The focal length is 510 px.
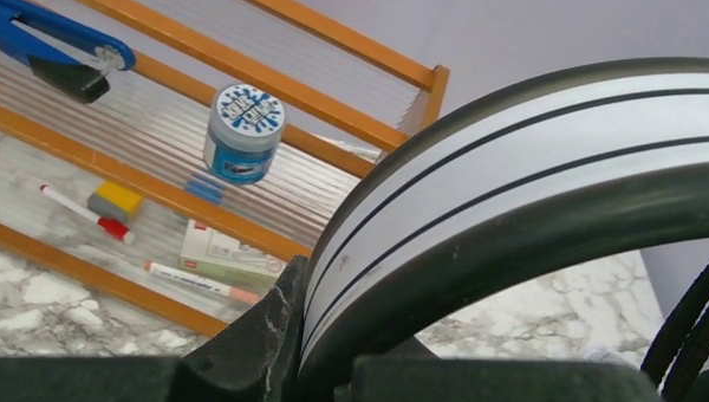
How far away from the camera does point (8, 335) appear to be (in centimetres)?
47.7

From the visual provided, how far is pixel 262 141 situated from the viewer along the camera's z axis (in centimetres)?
43.1

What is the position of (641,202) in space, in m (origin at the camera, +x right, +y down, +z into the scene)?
(0.035, 0.000, 0.062)

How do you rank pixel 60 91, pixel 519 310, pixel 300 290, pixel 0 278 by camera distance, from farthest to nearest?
pixel 519 310 > pixel 0 278 > pixel 60 91 > pixel 300 290

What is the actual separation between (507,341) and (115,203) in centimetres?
50.7

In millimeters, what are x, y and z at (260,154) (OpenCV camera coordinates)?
(-82, -41, 447)

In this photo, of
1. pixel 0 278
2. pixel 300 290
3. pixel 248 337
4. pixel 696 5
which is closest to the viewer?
pixel 248 337

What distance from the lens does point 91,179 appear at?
586 mm

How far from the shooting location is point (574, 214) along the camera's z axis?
0.208 ft

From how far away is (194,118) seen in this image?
0.498 metres

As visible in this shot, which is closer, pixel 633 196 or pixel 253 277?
pixel 633 196

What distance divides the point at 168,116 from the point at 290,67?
163 mm

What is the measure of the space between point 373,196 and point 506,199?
3.0 cm

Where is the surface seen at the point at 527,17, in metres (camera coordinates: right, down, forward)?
(0.199, -0.211, 0.586)

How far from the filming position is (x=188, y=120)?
0.495 m

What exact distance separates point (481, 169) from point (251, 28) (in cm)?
36.0

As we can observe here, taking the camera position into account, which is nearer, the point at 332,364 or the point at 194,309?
the point at 332,364

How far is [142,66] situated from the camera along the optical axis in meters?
0.501

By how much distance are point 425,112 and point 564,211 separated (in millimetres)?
326

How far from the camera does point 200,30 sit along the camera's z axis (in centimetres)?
38.3

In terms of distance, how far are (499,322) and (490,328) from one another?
0.017 metres

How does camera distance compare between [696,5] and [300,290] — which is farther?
[696,5]

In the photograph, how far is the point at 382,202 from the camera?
0.090 meters
